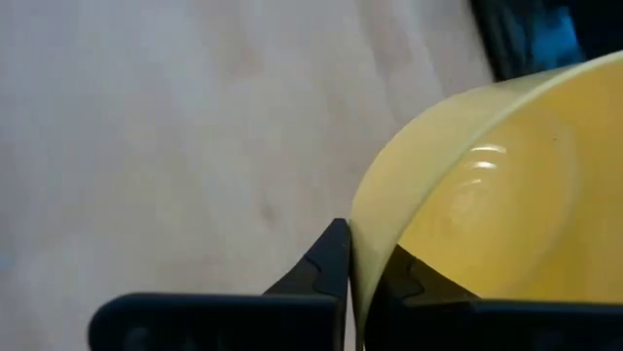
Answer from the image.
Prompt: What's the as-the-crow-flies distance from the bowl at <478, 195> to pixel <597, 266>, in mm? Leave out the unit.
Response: 47

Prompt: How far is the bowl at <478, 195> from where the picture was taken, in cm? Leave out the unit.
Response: 12.0

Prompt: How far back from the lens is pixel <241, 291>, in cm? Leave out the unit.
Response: 28.8

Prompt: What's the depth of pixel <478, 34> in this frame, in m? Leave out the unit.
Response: 0.263

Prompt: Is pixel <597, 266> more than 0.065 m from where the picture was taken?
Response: yes

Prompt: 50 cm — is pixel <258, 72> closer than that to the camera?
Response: yes

